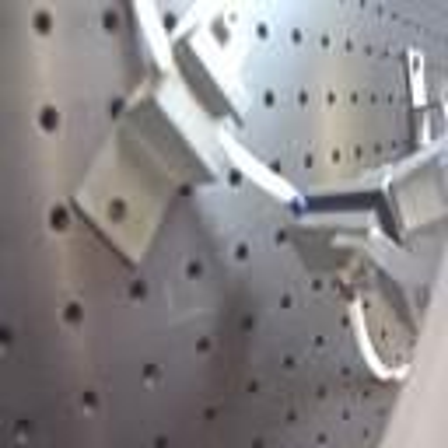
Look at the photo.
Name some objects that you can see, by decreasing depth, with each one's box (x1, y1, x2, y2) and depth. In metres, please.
- metal angle bracket: [406, 49, 430, 147], 0.272 m
- white cable: [133, 0, 175, 74], 0.124 m
- metal angle bracket: [74, 70, 224, 266], 0.120 m
- metal angle bracket: [175, 21, 252, 122], 0.115 m

